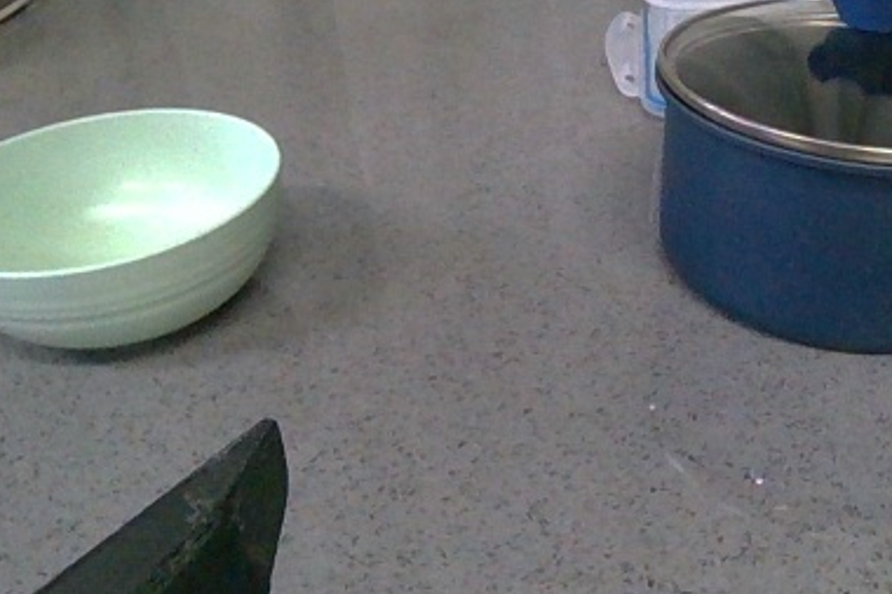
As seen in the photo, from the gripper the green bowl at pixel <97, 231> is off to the left.
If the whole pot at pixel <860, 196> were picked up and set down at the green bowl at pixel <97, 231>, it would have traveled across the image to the left.
